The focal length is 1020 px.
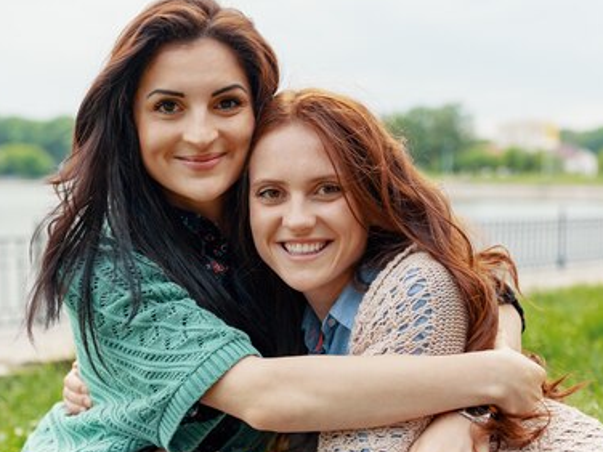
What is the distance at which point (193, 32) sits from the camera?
204 cm

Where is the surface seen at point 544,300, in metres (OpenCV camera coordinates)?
(1.94, 0.60, 8.06)

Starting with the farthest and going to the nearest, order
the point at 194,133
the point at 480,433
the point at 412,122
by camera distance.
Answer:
the point at 412,122 → the point at 194,133 → the point at 480,433

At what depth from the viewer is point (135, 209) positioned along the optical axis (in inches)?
81.4

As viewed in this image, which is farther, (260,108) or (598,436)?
(260,108)

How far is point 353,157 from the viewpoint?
1.87 meters

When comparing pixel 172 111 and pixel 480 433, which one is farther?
pixel 172 111

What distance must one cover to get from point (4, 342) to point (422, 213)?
6352 mm

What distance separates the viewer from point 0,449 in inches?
146

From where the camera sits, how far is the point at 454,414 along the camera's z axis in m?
1.73

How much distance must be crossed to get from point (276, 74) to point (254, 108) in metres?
0.11

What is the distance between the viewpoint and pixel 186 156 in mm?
2068

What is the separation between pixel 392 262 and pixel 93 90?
70 cm

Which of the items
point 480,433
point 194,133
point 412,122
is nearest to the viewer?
point 480,433

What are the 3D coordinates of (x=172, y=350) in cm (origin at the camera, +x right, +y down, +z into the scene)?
(-23, 23, 185)

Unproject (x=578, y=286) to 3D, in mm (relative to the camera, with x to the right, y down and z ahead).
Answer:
(2645, 574, 9624)

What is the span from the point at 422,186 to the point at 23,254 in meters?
9.34

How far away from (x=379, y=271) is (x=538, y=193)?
48.3 meters

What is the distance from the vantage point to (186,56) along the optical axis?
204 cm

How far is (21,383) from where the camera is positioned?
17.5 ft

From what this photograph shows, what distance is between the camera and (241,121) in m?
2.04

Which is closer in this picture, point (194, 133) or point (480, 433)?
point (480, 433)

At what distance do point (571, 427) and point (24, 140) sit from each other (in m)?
14.2
